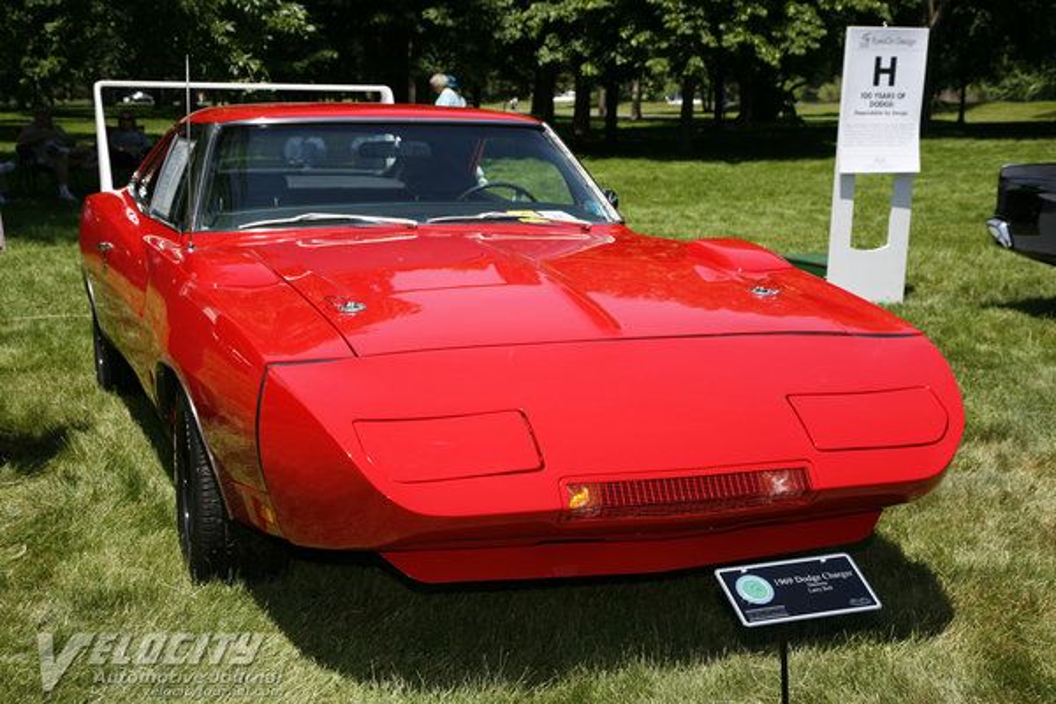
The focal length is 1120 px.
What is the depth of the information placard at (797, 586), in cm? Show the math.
Opposite edges: (726, 599), (867, 580)
Actual size ≈ 30.3 cm
Size in the image = √((867 - 726)² + (599 - 580)²) = 142 px
Distance = focal length × actual size / size in the image = 1120 × 30.3 / 142 = 239.0 cm
